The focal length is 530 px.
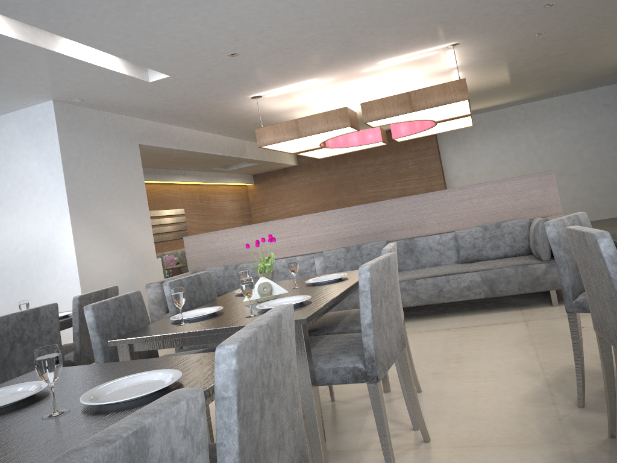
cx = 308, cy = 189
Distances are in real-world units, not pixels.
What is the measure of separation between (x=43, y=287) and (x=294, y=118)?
4.24 m

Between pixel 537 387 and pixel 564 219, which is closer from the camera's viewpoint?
pixel 564 219

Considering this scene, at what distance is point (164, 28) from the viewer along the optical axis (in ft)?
12.7

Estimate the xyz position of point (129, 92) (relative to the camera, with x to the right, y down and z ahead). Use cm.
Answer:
(-177, -96, 528)

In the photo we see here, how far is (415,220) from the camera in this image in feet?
16.5

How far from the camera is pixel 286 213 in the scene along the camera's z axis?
38.4 ft

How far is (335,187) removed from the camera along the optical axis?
11361 mm

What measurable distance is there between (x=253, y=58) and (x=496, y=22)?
234cm

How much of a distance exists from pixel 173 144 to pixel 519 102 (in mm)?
6818

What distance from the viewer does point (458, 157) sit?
36.2 feet

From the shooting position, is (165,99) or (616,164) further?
(616,164)

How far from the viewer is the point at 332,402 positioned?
2.74 meters

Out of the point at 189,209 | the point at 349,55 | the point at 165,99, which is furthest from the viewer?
the point at 189,209

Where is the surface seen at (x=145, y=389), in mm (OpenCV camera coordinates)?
(-356, 437, 1163)

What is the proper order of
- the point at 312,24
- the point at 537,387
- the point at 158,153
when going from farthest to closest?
the point at 158,153 → the point at 312,24 → the point at 537,387

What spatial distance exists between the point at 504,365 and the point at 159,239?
658cm

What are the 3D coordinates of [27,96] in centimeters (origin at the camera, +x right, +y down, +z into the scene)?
(-257, -85, 486)

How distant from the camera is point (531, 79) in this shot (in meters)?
8.28

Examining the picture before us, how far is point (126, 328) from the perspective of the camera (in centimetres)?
226

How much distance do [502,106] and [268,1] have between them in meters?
7.90

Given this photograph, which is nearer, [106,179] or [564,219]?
[564,219]

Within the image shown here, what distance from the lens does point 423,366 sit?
3067 millimetres

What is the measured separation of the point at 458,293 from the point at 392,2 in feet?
7.59
